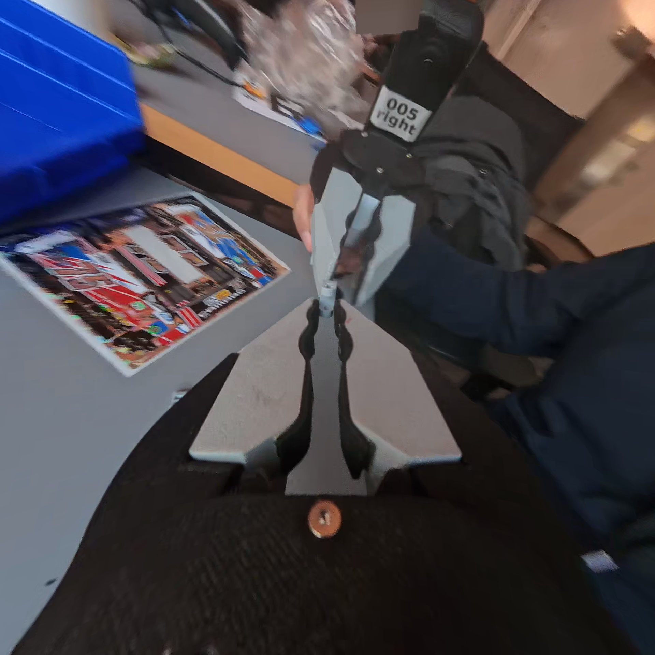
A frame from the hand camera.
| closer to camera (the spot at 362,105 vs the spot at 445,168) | The spot at 362,105 |
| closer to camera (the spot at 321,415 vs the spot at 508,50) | The spot at 321,415 |
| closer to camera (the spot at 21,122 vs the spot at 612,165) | The spot at 21,122 |
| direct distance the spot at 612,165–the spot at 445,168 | 481.1 centimetres |
